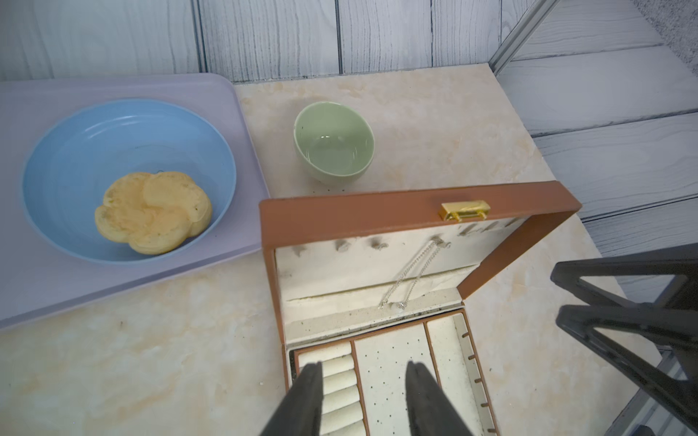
(1) Is it the surface at 145,338 or the surface at 531,265 that's farther from the camera?
Solution: the surface at 531,265
(2) Which one is closer to the lens, the surface at 560,52 or the surface at 646,43, in this image?
Solution: the surface at 646,43
(3) Which sits closer to the camera, the surface at 411,241 or the surface at 175,35, in this frame?
Solution: the surface at 411,241
